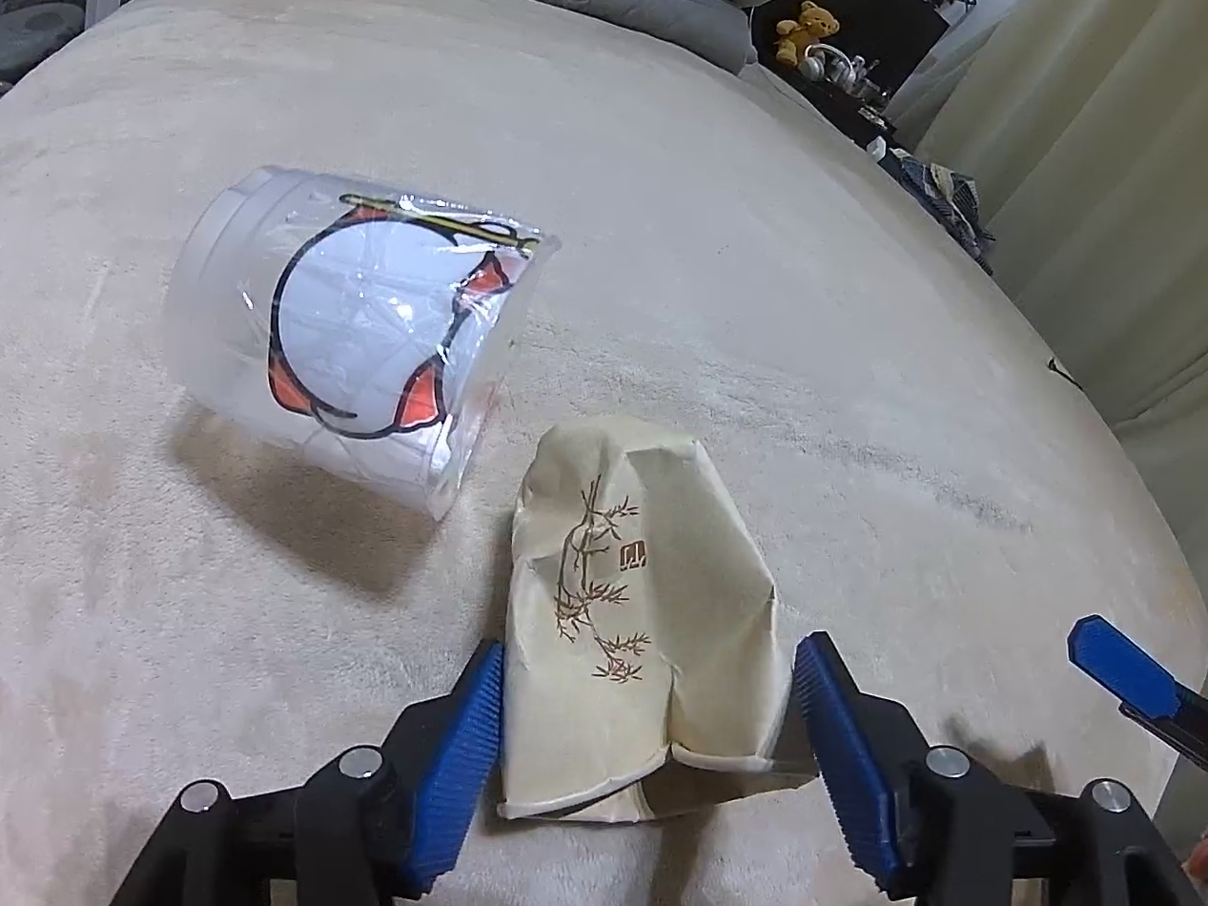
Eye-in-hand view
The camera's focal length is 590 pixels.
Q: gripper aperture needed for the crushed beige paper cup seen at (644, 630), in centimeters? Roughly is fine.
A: Somewhere near 5 centimeters.
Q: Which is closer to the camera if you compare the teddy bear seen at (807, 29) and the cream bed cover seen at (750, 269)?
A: The cream bed cover is in front.
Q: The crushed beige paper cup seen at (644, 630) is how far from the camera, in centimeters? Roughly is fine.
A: 11 centimeters from the camera.
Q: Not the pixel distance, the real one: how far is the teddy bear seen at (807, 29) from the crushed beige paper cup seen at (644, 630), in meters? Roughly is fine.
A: Roughly 2.06 meters in a straight line.
